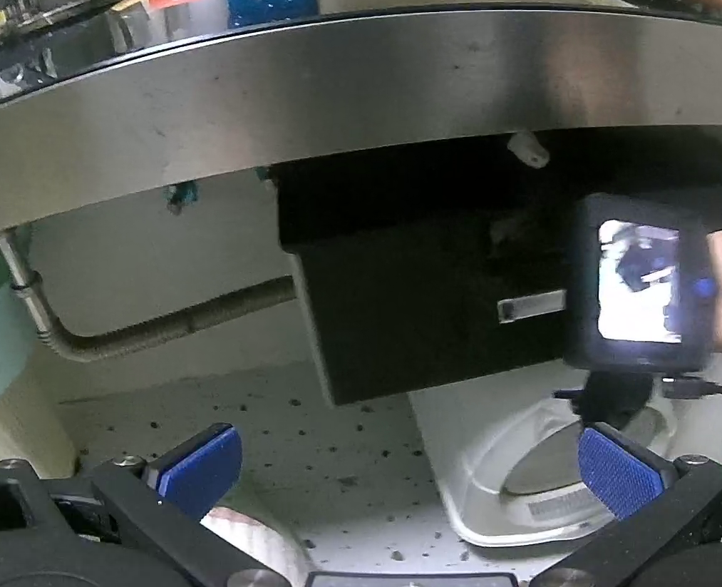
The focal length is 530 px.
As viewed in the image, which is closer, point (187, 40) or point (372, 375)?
point (187, 40)

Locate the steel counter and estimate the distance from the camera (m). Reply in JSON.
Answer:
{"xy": [342, 92], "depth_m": 0.245}

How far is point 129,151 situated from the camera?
0.24 metres

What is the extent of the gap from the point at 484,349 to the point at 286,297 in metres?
0.38

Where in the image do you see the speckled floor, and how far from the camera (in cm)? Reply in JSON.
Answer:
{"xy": [306, 434], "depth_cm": 95.6}

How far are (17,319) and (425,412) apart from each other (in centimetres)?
58.9

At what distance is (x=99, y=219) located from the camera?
0.79 meters

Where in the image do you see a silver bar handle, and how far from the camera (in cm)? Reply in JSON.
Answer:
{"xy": [531, 306], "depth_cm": 42.3}

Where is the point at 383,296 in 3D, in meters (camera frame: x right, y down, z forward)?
(0.018, 0.002, 0.426)

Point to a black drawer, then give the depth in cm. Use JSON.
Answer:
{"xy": [427, 299], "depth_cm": 43.6}

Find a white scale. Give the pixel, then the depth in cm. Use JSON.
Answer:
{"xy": [527, 484], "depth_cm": 63.5}

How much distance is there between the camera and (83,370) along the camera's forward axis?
3.332ft

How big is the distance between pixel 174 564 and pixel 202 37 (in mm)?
225

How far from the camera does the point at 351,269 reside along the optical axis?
405mm

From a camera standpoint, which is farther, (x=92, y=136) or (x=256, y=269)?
(x=256, y=269)

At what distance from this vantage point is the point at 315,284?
0.41m

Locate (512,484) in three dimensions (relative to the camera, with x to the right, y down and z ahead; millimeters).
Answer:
(191, 245, 629)

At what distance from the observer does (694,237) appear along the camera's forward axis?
0.721 feet

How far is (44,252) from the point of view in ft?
2.55

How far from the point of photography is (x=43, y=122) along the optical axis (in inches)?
8.84

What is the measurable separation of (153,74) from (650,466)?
247mm

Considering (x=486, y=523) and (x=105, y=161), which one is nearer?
(x=105, y=161)
